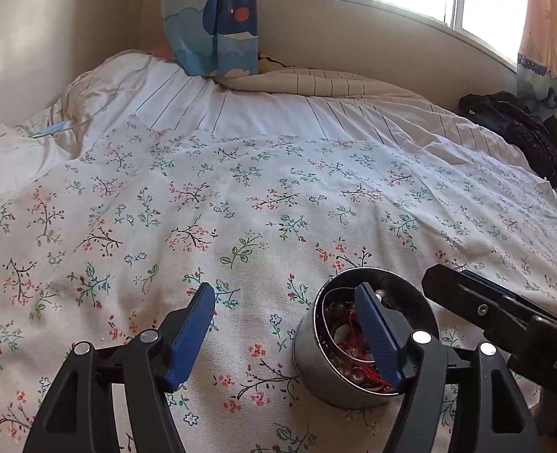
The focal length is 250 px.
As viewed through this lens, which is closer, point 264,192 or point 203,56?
point 264,192

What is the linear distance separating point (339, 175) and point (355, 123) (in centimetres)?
29.6

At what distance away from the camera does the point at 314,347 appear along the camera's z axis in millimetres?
130

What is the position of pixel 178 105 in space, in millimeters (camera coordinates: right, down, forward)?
(-248, -299, 531)

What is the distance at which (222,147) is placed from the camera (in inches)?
15.80

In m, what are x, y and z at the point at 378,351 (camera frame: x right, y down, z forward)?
(0.036, 0.046, 0.078)

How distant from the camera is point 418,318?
161 mm

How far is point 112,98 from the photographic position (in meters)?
0.42

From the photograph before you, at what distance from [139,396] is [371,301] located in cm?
9.1

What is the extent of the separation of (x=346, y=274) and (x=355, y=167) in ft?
0.90

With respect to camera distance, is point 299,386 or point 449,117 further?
point 449,117

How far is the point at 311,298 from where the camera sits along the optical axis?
0.20 meters

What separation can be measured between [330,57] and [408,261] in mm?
893

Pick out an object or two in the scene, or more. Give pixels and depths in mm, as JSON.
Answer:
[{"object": "bed", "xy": [244, 210], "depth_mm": 269}, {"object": "metal tin", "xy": [327, 385], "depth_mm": 127}]

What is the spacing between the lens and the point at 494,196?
351 millimetres

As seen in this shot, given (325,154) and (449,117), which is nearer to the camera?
(325,154)

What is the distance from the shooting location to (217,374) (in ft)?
0.45

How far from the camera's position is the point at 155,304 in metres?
0.18
